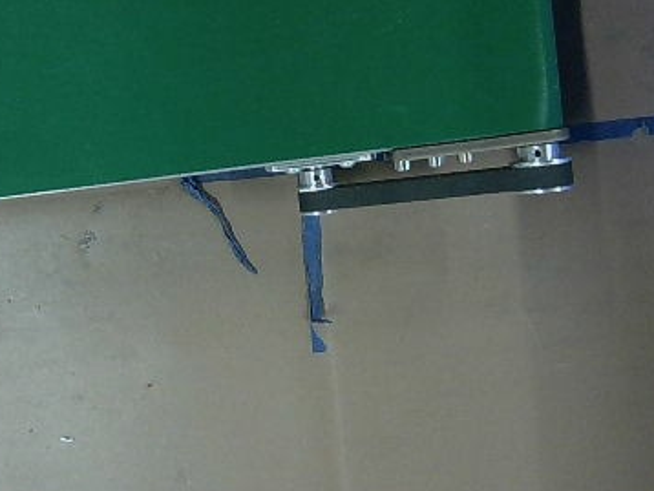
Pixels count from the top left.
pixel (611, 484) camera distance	48.2 centimeters.
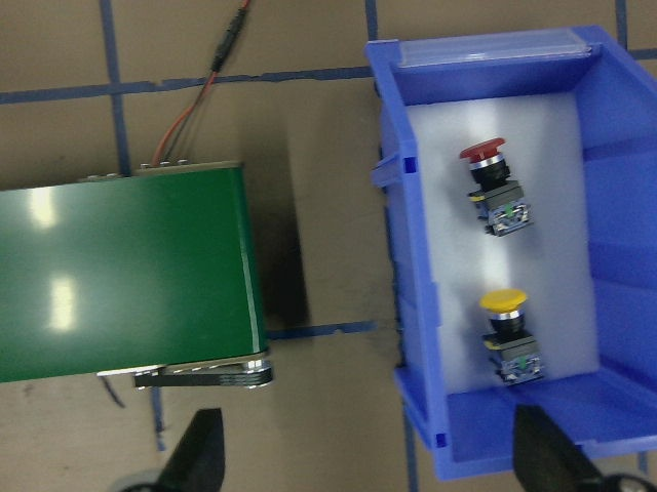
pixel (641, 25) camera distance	45.2 centimeters.
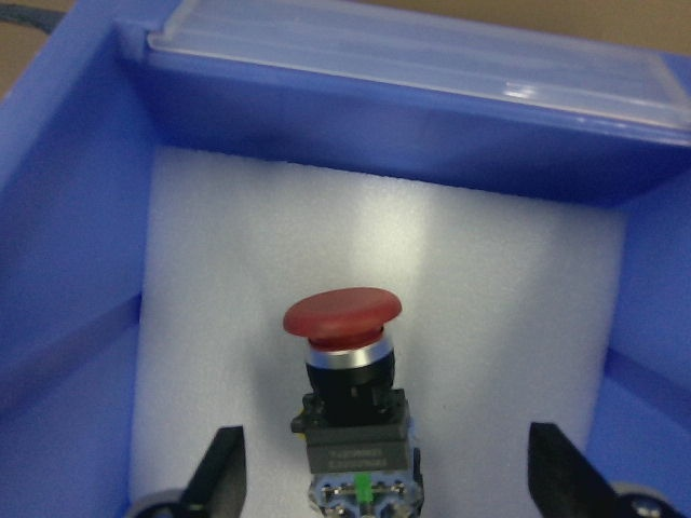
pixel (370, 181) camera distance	18.0 centimeters.
